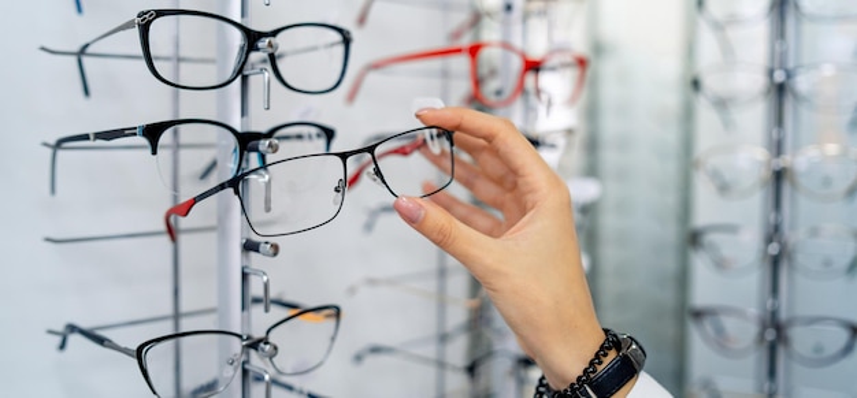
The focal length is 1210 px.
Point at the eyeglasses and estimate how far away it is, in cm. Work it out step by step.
Position in the image: (215, 32)
Edges: (43, 48), (347, 56)
Apparent size = √((347 - 43)² + (56 - 48)²) = 304 px
True size ≈ 18.3 cm
Depth = focal length × true size / apparent size = 1210 × 18.3 / 304 = 72.8 cm
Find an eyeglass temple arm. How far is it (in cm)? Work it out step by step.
Position in the image: (400, 60)
Edges: (345, 97), (467, 47)
Apparent size = √((467 - 345)² + (97 - 47)²) = 132 px
True size ≈ 10.0 cm
Depth = focal length × true size / apparent size = 1210 × 10.0 / 132 = 91.7 cm
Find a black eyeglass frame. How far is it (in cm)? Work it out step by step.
Position in the image: (342, 156)
Edges: (164, 216), (452, 148)
Apparent size = √((452 - 164)² + (216 - 148)²) = 296 px
True size ≈ 17.3 cm
Depth = focal length × true size / apparent size = 1210 × 17.3 / 296 = 70.7 cm
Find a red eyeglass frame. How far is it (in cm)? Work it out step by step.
Position in the image: (474, 69)
Edges: (362, 69), (586, 69)
Apparent size = 586 - 362 = 224 px
True size ≈ 18.3 cm
Depth = focal length × true size / apparent size = 1210 × 18.3 / 224 = 98.9 cm
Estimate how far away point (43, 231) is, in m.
0.810
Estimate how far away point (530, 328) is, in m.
0.725
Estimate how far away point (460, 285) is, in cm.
116.7
